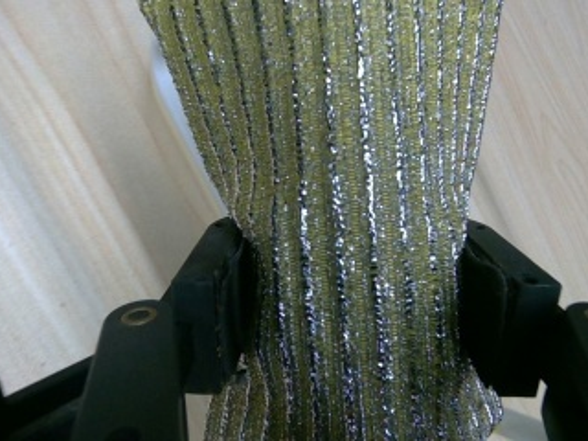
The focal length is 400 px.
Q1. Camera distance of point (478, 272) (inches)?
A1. 3.0 inches.

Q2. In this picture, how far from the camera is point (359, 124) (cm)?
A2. 7.1 centimetres.

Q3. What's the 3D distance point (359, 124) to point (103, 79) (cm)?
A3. 10.4 centimetres.

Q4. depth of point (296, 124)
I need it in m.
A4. 0.073 metres.

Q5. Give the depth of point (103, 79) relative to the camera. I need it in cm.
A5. 13.6 centimetres.

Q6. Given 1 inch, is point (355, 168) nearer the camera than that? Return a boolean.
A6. False

